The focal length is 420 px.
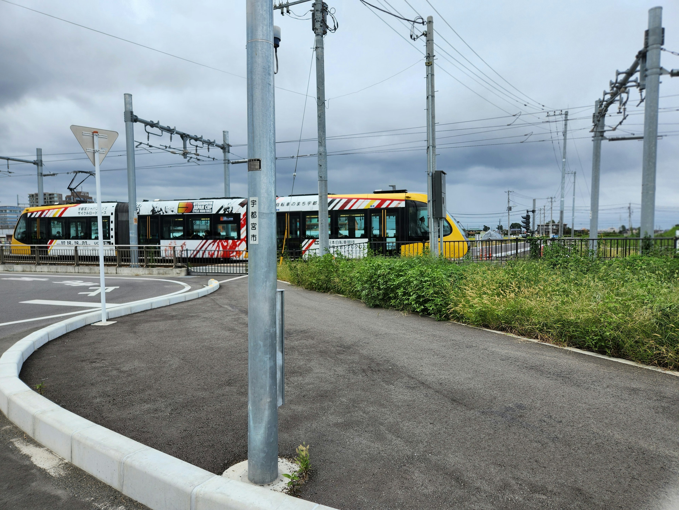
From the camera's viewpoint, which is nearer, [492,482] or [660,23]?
[492,482]

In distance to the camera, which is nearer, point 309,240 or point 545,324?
point 545,324

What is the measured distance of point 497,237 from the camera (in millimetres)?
53969

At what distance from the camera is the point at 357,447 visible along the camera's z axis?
322 cm

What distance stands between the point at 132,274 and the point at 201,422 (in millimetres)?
16708

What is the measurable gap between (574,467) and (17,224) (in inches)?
1308

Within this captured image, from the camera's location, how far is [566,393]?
4.25m

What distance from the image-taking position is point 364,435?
3.41 meters

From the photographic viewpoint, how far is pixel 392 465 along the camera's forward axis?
297 cm

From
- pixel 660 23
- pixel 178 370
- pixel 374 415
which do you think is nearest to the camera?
pixel 374 415

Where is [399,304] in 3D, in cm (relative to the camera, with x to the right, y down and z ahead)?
(126, 104, 873)

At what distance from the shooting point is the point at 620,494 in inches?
104

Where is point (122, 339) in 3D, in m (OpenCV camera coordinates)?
(-3.41, 1.32, 6.57)

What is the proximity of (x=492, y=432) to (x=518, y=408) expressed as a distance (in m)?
0.61

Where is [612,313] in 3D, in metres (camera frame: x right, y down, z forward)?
(3.74, 0.80, 5.73)

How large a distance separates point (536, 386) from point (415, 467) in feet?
7.19

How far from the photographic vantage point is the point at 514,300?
23.0 feet

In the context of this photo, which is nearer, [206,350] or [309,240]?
[206,350]

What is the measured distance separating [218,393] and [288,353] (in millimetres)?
1557

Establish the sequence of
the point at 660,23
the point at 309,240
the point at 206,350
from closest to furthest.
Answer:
1. the point at 206,350
2. the point at 660,23
3. the point at 309,240

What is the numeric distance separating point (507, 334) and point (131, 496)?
18.5 feet

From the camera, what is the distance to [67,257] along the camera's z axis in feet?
65.4

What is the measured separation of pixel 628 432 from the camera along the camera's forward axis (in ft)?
11.2
